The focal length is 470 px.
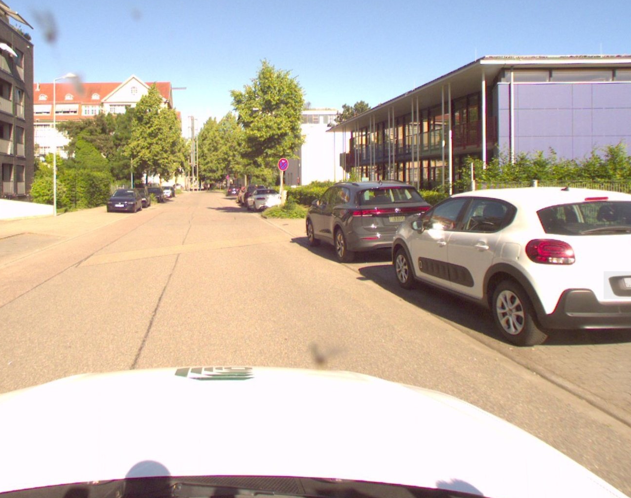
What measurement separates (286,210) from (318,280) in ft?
48.4

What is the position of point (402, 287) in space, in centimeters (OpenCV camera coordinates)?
(121, 55, 780)

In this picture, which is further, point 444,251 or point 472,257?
point 444,251

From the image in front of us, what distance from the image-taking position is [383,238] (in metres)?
9.51

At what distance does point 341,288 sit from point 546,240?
3.22 m

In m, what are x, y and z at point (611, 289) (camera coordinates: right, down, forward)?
(2.59, 0.31, 5.13)

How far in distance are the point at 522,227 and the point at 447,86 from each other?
80.5 ft

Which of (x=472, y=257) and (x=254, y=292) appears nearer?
(x=472, y=257)

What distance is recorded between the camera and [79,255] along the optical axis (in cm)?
1018

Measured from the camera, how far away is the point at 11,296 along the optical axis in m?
6.30

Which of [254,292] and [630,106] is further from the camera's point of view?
[630,106]

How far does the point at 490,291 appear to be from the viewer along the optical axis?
18.6ft

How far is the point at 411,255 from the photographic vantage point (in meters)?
7.32

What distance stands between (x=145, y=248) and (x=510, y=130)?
61.3ft

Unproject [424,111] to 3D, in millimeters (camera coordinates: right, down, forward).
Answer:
(7655, -10017, 36380)

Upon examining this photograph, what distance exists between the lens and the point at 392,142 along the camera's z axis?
34588 mm

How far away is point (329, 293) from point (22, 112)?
34840 millimetres

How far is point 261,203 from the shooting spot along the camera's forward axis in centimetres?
2741

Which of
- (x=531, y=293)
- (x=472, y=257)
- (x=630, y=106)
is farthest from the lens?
(x=630, y=106)

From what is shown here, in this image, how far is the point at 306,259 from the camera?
34.3 feet

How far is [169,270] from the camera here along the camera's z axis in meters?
8.57

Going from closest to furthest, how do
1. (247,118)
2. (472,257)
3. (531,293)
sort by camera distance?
1. (531,293)
2. (472,257)
3. (247,118)

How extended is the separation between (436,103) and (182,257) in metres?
27.6
